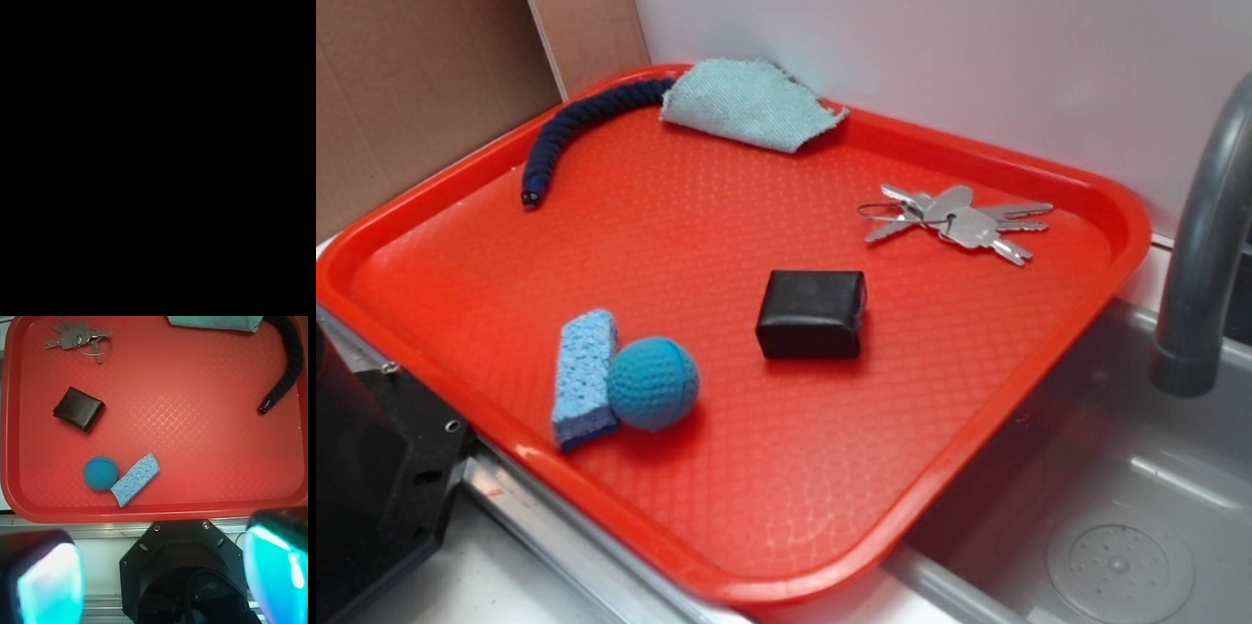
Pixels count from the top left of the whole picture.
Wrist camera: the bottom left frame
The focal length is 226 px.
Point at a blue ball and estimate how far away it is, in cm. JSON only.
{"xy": [101, 473], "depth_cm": 26.2}
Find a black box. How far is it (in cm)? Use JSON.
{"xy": [79, 408], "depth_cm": 25.8}
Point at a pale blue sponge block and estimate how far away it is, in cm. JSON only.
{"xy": [136, 478], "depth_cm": 26.1}
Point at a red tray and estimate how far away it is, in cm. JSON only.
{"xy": [183, 413], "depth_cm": 28.6}
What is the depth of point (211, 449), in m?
0.28
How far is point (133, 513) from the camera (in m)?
0.27
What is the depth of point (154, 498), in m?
0.28
